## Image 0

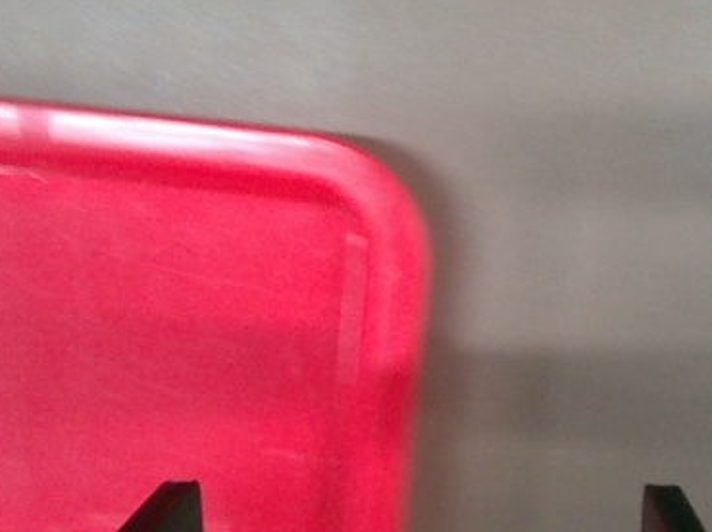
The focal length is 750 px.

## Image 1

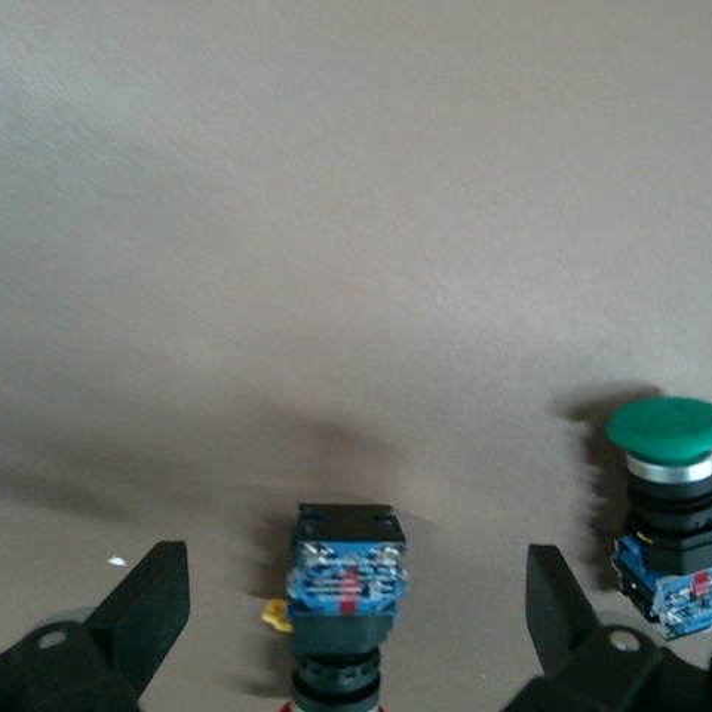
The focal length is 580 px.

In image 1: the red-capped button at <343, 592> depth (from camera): 174mm
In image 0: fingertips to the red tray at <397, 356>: 70mm
